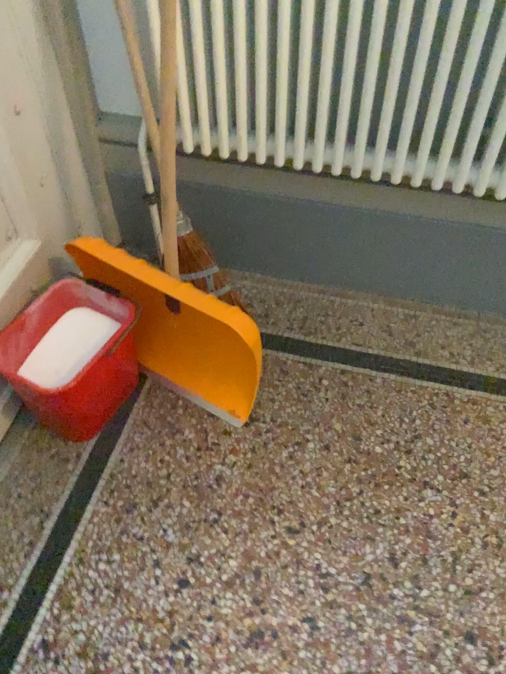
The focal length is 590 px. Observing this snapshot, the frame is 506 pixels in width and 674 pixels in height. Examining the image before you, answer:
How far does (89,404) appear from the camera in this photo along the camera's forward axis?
136 centimetres

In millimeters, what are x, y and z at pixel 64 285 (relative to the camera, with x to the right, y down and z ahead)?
(-460, -127, 1439)

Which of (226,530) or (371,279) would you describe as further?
(371,279)

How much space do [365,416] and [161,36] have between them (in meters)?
0.96

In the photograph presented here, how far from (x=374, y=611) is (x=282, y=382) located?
1.92ft

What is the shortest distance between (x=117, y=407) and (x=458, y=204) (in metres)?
0.98

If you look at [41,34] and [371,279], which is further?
[371,279]

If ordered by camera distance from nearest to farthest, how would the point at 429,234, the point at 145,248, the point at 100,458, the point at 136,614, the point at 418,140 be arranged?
1. the point at 136,614
2. the point at 418,140
3. the point at 100,458
4. the point at 429,234
5. the point at 145,248

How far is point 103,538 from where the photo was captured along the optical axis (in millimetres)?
1297

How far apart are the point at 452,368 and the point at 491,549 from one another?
475 mm

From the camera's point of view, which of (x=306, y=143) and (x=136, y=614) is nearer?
(x=136, y=614)

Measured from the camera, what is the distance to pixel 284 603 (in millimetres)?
1199

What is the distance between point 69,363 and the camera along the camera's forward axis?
1387 millimetres

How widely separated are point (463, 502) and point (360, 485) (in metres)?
0.23

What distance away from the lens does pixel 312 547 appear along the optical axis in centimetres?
127

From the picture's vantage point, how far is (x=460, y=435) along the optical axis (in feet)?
4.69

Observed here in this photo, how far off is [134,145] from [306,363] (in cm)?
75

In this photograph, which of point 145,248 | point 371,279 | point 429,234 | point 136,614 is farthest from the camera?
point 145,248

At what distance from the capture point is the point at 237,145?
142 centimetres

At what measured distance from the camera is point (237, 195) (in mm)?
1602

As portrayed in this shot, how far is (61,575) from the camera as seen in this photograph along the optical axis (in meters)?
1.25

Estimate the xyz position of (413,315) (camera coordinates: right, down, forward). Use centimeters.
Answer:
(46, -6, 169)

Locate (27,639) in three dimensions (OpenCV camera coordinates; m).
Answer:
(-0.44, 0.60, 1.17)
